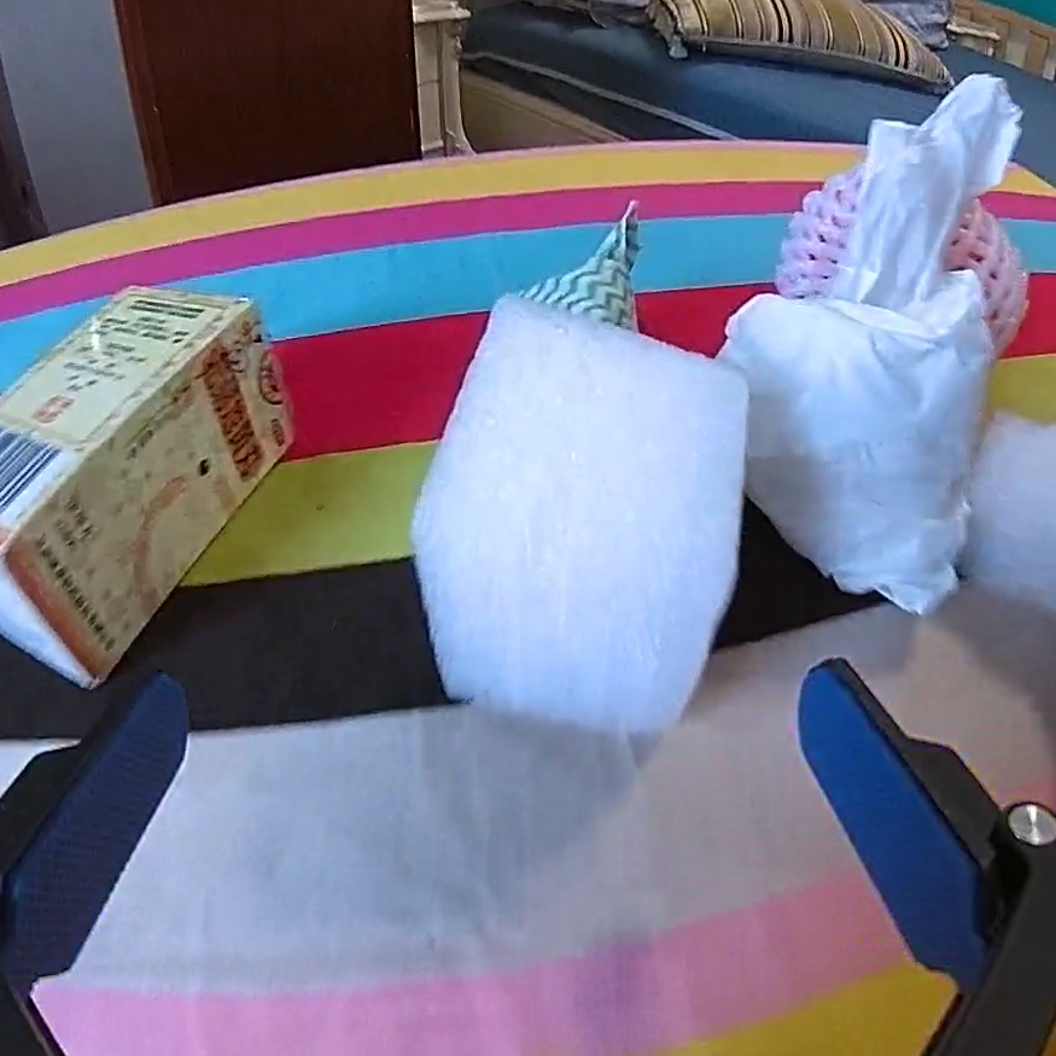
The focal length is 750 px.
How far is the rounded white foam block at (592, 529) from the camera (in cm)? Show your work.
True span ≈ 5.5 cm
Edges: (426, 480), (735, 571)
Span in the image = √((735 - 426)² + (571 - 480)²) = 322 px
Distance = focal length × true span / span in the image = 750 × 5.5 / 322 = 12.8 cm
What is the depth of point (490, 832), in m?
0.141
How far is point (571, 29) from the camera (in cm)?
137.0
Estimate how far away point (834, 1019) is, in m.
0.104
